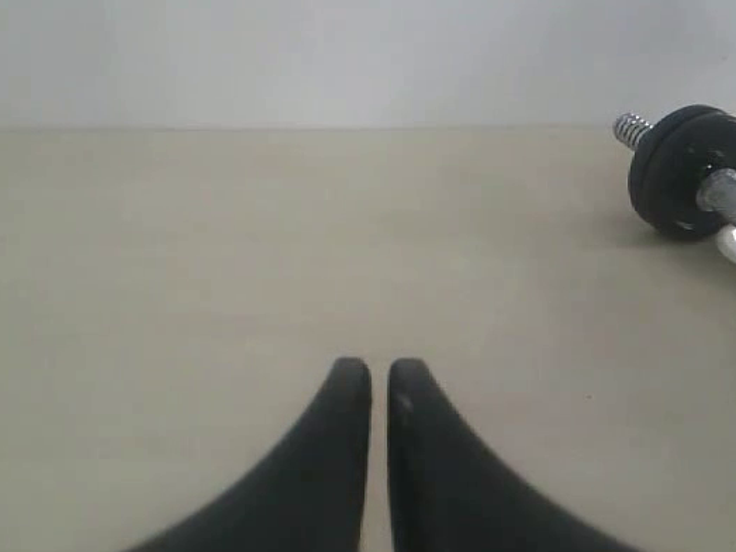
Determine whether the spot at (304, 295) is positioned farther from the camera than the spot at (415, 227). Reply YES or NO. NO
Determine whether the spot at (207, 158) is positioned farther from the camera than the spot at (642, 410). Reply YES or NO. YES
Determine whether the spot at (6, 506) is positioned farther from the camera than the spot at (686, 69). Reply YES or NO. NO
What's the depth to the spot at (531, 165)? Use a full sentence. The depth of the spot at (531, 165) is 621 millimetres.
Could you work out the distance between the spot at (415, 227) and the spot at (686, 69)? Use a full sentence. A string stretched from the spot at (415, 227) to the spot at (686, 69) would measure 330 millimetres.
How far is the spot at (6, 506) located from the spot at (207, 158)? Use a full sentence. The vector from the spot at (6, 506) to the spot at (207, 158) has a length of 370 millimetres.
